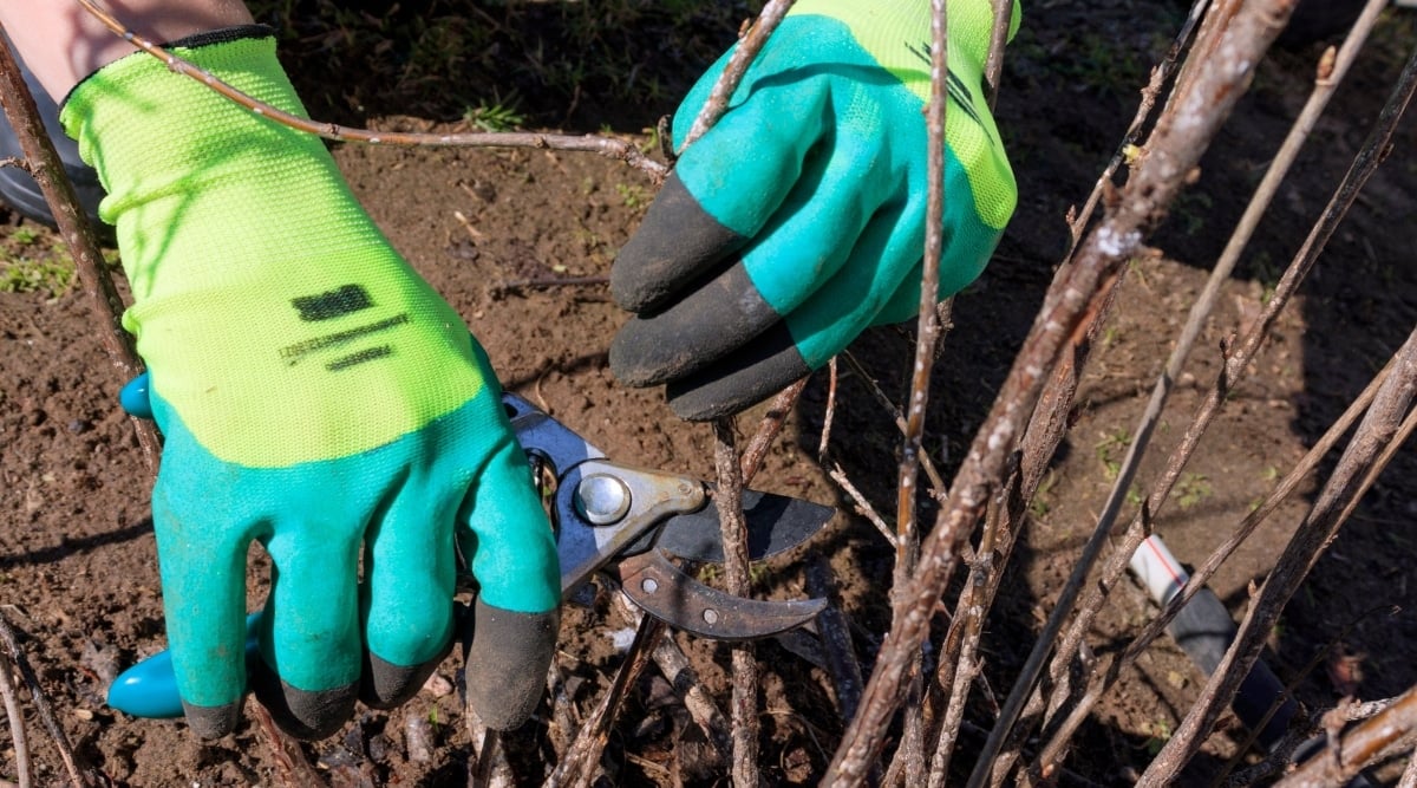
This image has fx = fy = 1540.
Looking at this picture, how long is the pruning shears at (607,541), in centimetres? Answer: 20.3 centimetres
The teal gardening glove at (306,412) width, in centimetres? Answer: 8.8 centimetres
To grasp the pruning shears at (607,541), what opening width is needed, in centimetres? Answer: 5.4 centimetres
